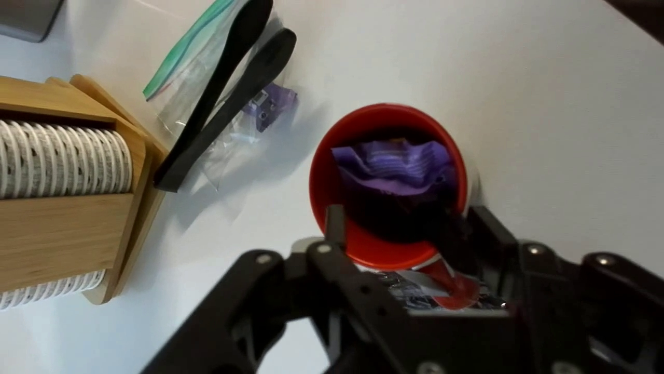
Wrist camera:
Tell me the distance from the camera to the point at 387,339.
A) 7.6 cm
B) 5.1 cm
A

Checking: how far is the point at 584,146 from my camera right now?
A) 12.1 cm
B) 24.9 cm
B

what is distance between the point at 387,339 and the point at 460,146
A) 23.4 cm
B) 43.8 cm
C) 81.9 cm
D) 12.5 cm
A

Can you estimate how far the purple wrapper at 397,161 is from the point at 542,172?
A) 11.7 cm
B) 6.1 cm
A

The point at 638,32 is how far from the dark handle at 448,244?
A) 9.0 cm
B) 4.3 cm
C) 2.0 cm
D) 19.1 cm
D

How far off is the dark handle at 448,244 from whoever took this picture?
A) 37.1 cm
B) 8.2 cm
C) 3.9 cm
D) 17.5 cm
D

How far back from the lens is the purple wrapper at 397,161?
A) 12.2 cm
B) 21.3 cm
B

